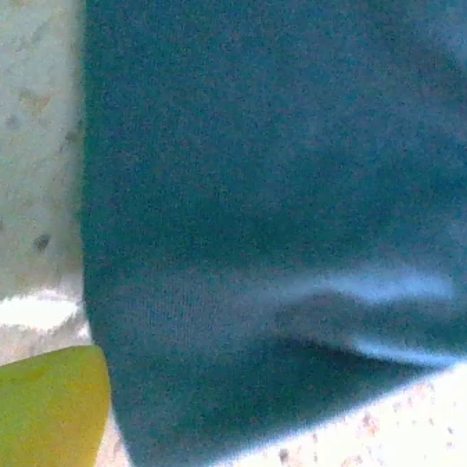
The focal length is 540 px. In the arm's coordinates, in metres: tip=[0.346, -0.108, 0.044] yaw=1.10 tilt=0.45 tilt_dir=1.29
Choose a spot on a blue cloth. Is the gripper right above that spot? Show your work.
Blue cloth: pixel (403, 87)
Going straight down, the gripper lands at: (236, 291)
Error right in the picture ≈ 0.043 m
Error up in the picture ≈ 0.040 m
Picture right, in the arm's axes = (cos(yaw), sin(yaw)) = (cos(1.10), sin(1.10)) = (0.454, 0.891)
Picture up, in the arm's axes = (-sin(yaw), cos(yaw)) = (-0.891, 0.454)
Move = error right × picture right + error up × picture up = 0.043 × (0.454, 0.891) + 0.040 × (-0.891, 0.454) = (-0.016, 0.056) m
New position = tip + move = (0.346, -0.108) + (-0.016, 0.056) = (0.330, -0.052) m
Distance to move = √((-0.016)² + 0.056²) = 0.058 m
Lined up (within 0.02 m)? 0.058 ≥ 0.02, so no
